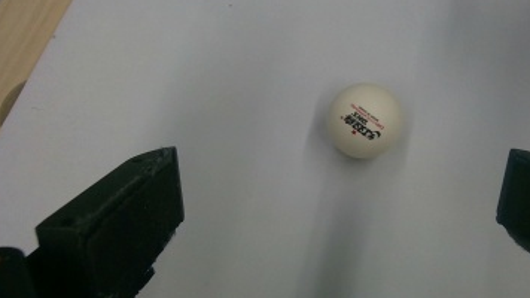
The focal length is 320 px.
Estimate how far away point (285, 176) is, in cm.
19.2
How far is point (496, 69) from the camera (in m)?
0.200
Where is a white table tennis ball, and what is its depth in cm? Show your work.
Location: (365, 124)
Edges: (328, 120), (401, 120)
Span in the image = 401 − 328 = 73 px
Actual span ≈ 3.7 cm
Depth = focal length × actual span ÷ span in the image = 320 × 3.7 ÷ 73 = 16.2 cm
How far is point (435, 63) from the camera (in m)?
0.205
